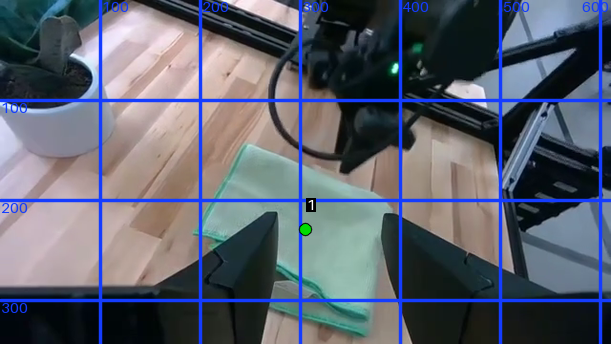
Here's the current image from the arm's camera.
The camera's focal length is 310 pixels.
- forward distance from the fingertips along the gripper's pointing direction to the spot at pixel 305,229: 246 millimeters
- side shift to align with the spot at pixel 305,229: left: 13 millimeters
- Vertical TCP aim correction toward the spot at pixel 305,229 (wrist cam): down
